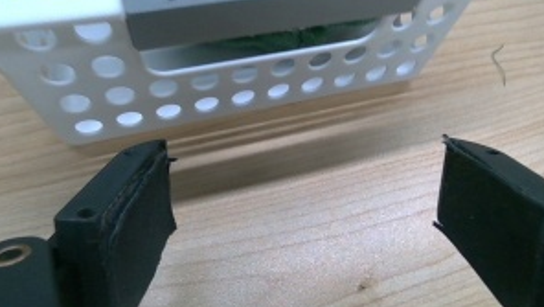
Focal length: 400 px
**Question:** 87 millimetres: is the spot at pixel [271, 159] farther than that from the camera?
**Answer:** yes

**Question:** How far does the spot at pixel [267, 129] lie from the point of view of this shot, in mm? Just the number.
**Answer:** 165

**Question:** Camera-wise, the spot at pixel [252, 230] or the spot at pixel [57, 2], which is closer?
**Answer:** spot at pixel [57, 2]

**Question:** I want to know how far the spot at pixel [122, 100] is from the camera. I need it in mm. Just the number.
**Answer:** 132

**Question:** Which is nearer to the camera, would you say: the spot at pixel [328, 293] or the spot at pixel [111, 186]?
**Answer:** spot at pixel [111, 186]

